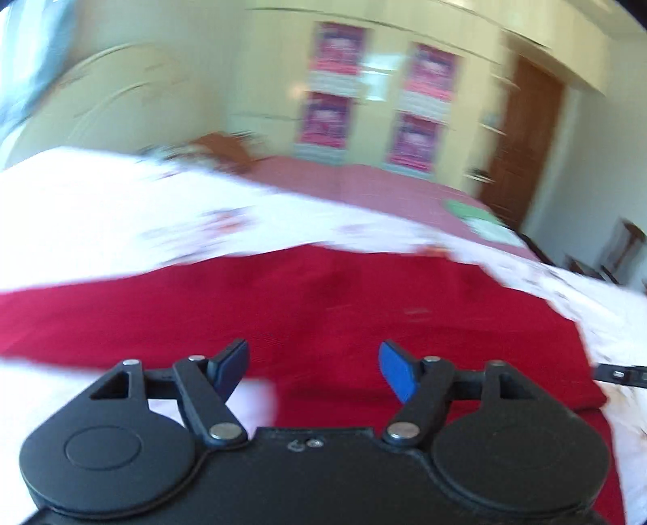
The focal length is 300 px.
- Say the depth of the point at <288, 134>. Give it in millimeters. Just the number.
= 2222
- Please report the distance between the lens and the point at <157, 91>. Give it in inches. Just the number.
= 42.8
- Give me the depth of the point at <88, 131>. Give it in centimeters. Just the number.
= 76.2
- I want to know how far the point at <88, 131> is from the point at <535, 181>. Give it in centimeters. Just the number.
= 365.8
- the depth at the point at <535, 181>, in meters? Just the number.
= 2.499
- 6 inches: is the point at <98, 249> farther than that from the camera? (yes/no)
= Yes.
